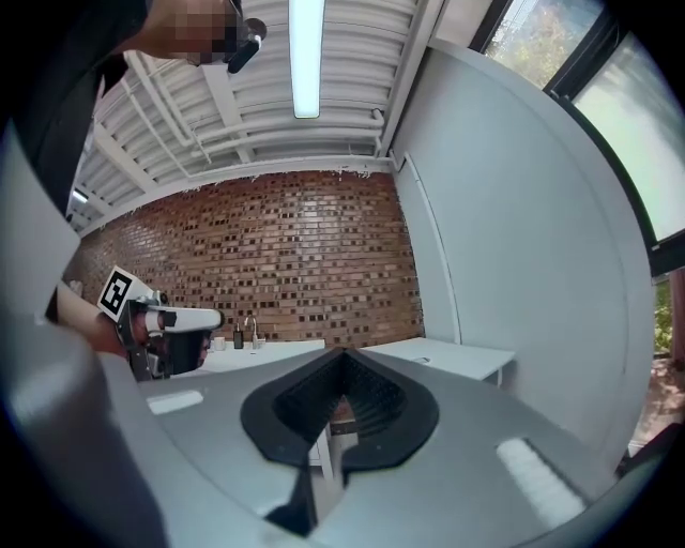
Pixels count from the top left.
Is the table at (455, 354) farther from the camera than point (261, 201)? nope
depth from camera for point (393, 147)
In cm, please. 151.9 cm
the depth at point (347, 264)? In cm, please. 132.4 cm
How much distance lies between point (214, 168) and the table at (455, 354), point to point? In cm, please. 309.9 cm
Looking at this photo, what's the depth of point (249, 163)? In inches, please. 53.9 in
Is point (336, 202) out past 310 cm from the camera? nope
